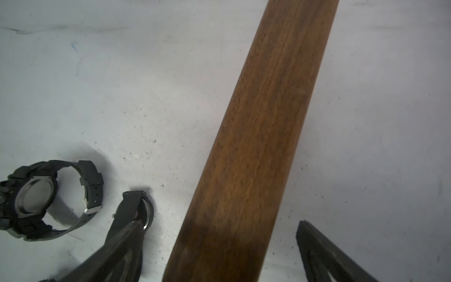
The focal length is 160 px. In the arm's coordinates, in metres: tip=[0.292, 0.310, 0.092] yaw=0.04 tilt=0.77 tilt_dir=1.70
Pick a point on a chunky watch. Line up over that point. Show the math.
Chunky watch: pixel (48, 197)
Spot straight below the gripper: (219, 230)
Offset right in the image ≈ -0.199 m
Offset up in the image ≈ 0.014 m
Image right, in the arm's axes = (cos(yaw), sin(yaw)) = (cos(0.04), sin(0.04)) = (0.999, 0.040)
Image up, in the arm's axes = (-sin(yaw), cos(yaw)) = (-0.040, 0.999)
Move = offset right × image right + offset up × image up = -0.199 × (0.999, 0.040) + 0.014 × (-0.040, 0.999) = (-0.199, 0.006) m
Goal = tip + move = (0.292, 0.310) + (-0.199, 0.006) = (0.093, 0.316) m
Length of the move = √((-0.199)² + 0.006²) = 0.199 m
Lined up to begin with (within 0.02 m)? 0.199 ≥ 0.02, so no
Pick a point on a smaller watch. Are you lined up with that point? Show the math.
Smaller watch: pixel (147, 212)
Spot straight below the gripper: (219, 230)
Offset right in the image ≈ -0.081 m
Offset up in the image ≈ 0.002 m
Image right, in the arm's axes = (cos(yaw), sin(yaw)) = (cos(0.04), sin(0.04)) = (0.999, 0.040)
Image up, in the arm's axes = (-sin(yaw), cos(yaw)) = (-0.040, 0.999)
Move = offset right × image right + offset up × image up = -0.081 × (0.999, 0.040) + 0.002 × (-0.040, 0.999) = (-0.081, -0.001) m
Goal = tip + move = (0.292, 0.310) + (-0.081, -0.001) = (0.211, 0.309) m
Length of the move = √((-0.081)² + (-0.001)²) = 0.081 m
Lined up (within 0.02 m)? 0.081 ≥ 0.02, so no
